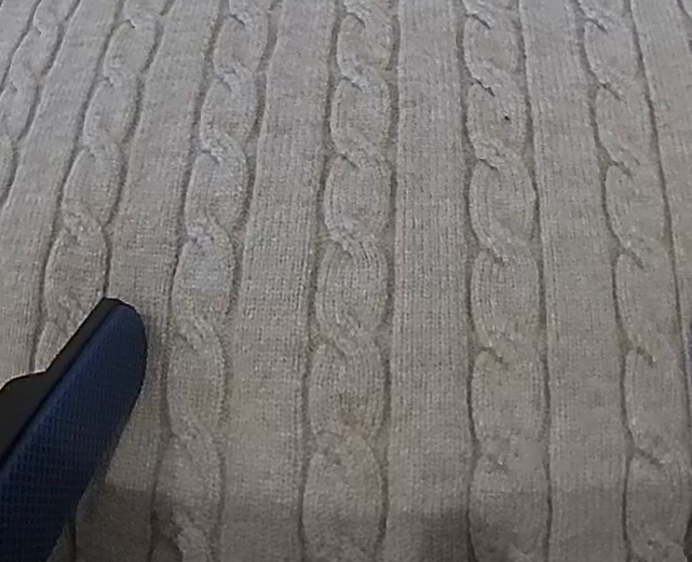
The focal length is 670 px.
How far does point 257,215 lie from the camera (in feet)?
0.41

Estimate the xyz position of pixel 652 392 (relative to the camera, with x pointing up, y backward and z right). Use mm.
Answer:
(-22, -107, 52)

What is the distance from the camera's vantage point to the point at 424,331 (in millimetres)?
115

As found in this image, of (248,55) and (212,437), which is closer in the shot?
(212,437)

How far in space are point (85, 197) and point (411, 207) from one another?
6.6 centimetres

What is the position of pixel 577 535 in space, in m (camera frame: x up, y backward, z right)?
(-0.044, -0.100, 0.036)

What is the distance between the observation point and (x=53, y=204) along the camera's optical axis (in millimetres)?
129

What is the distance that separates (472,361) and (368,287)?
0.073 ft

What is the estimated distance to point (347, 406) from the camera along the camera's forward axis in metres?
0.11

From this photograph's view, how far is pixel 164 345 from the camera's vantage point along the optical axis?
0.12 meters

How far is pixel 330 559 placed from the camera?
104 millimetres

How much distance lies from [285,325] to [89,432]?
0.04 metres

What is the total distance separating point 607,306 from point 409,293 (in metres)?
0.04

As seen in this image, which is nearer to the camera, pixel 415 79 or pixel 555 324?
pixel 555 324

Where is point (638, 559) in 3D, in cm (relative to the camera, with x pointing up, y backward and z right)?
(-5.0, -9.8, 4.6)

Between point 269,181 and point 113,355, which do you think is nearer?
point 113,355

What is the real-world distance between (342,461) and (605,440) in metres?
0.04

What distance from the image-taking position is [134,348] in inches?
4.42

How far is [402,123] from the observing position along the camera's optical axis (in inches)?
5.09

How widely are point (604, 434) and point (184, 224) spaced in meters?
0.09

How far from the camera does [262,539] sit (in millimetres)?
106
